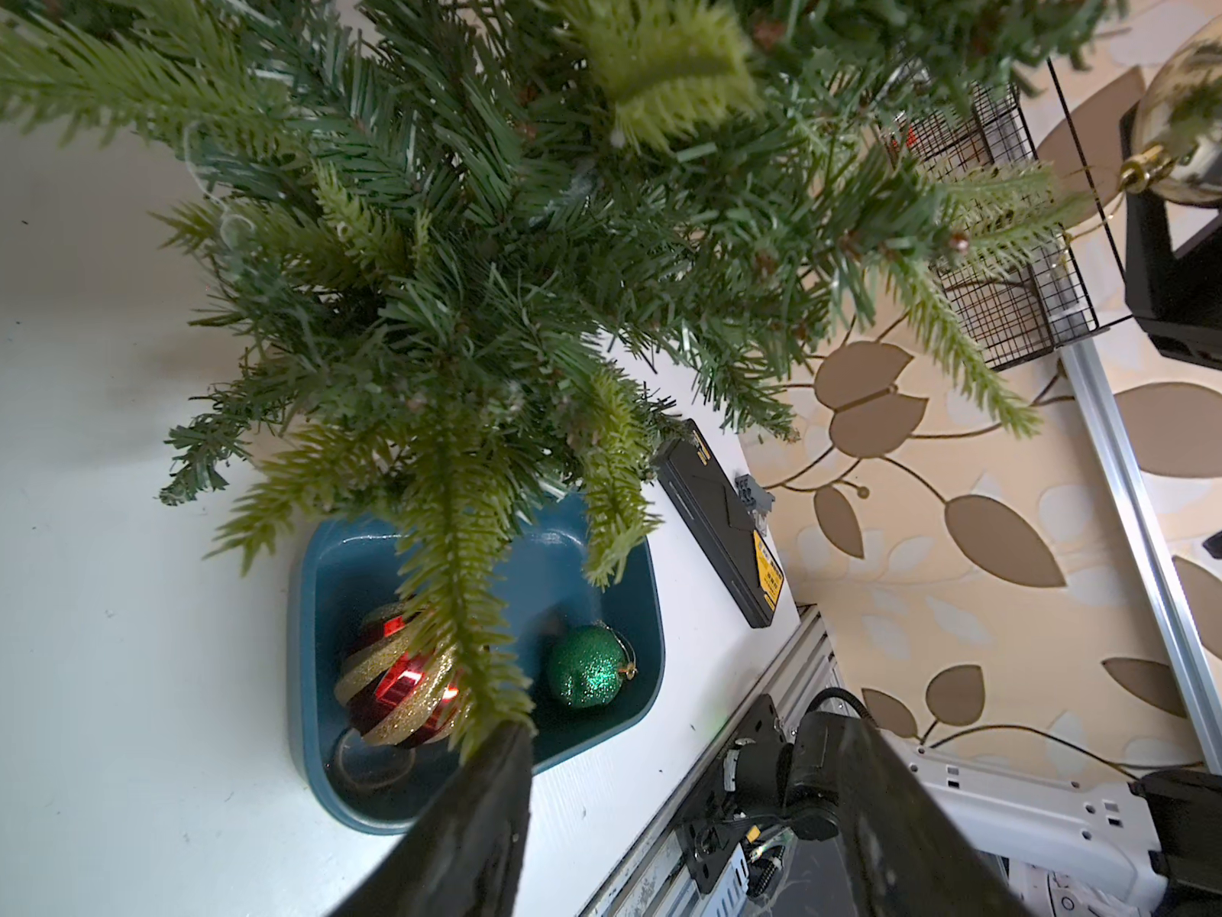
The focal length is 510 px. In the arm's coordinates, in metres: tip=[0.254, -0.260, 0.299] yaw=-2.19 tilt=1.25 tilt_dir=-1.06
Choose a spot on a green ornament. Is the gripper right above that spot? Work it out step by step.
Green ornament: pixel (589, 663)
Spot straight below the gripper: (220, 782)
Gap right in the picture ≈ 0.175 m
Gap up in the picture ≈ 0.072 m
Picture right, in the arm's axes = (cos(yaw), sin(yaw)) = (cos(-2.19), sin(-2.19)) = (-0.580, -0.814)
Picture up, in the arm's axes = (-sin(yaw), cos(yaw)) = (0.814, -0.580)
Move = gap right × picture right + gap up × picture up = 0.175 × (-0.580, -0.814) + 0.072 × (0.814, -0.580) = (-0.043, -0.184) m
Goal = tip + move = (0.254, -0.260) + (-0.043, -0.184) = (0.211, -0.444) m
Distance to move = √((-0.043)² + (-0.184)²) = 0.189 m
Lined up (within 0.02 m)? 0.189 ≥ 0.02, so no
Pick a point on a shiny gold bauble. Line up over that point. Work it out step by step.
Shiny gold bauble: pixel (1195, 138)
Spot straight below the gripper: (220, 782)
Gap right in the picture ≈ 0.101 m
Gap up in the picture ≈ 0.175 m
Picture right, in the arm's axes = (cos(yaw), sin(yaw)) = (cos(-2.19), sin(-2.19)) = (-0.580, -0.814)
Picture up, in the arm's axes = (-sin(yaw), cos(yaw)) = (0.814, -0.580)
Move = gap right × picture right + gap up × picture up = 0.101 × (-0.580, -0.814) + 0.175 × (0.814, -0.580) = (0.084, -0.184) m
Goal = tip + move = (0.254, -0.260) + (0.084, -0.184) = (0.338, -0.444) m
Distance to move = √(0.084² + (-0.184)²) = 0.202 m
Lined up before the move (within 0.02 m)? 0.202 ≥ 0.02, so no
